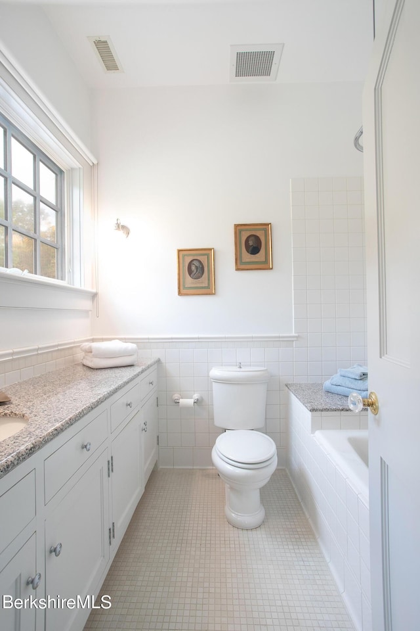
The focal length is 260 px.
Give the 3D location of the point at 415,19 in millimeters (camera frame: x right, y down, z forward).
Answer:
(395, -567, 500)

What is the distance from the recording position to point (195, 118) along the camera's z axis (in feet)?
6.52

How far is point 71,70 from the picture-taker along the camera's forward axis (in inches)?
69.2

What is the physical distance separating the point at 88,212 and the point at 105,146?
0.54 meters

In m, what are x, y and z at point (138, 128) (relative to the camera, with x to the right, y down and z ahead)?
(-0.55, -1.44, 2.01)

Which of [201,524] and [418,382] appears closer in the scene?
[418,382]

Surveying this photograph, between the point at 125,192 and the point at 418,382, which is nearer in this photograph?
the point at 418,382

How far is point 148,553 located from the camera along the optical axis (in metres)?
1.26

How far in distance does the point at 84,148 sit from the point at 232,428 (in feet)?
7.34

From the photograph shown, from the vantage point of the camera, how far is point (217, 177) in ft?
6.52

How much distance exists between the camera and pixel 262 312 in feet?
6.52

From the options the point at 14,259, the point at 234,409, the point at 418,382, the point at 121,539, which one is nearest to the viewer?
the point at 418,382

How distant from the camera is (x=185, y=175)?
6.55ft

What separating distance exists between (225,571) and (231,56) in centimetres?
290

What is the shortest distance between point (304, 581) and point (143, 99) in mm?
3080

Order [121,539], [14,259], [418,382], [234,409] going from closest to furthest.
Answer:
[418,382] < [121,539] < [14,259] < [234,409]

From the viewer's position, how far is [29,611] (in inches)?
23.7

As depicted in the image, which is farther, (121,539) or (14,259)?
(14,259)

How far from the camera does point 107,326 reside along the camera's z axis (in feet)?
6.65

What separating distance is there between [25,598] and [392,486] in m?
0.88

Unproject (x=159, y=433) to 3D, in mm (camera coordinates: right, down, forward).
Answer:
(-383, 898, 1985)

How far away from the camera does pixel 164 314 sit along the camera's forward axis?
2010 millimetres

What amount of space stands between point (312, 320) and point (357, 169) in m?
1.19
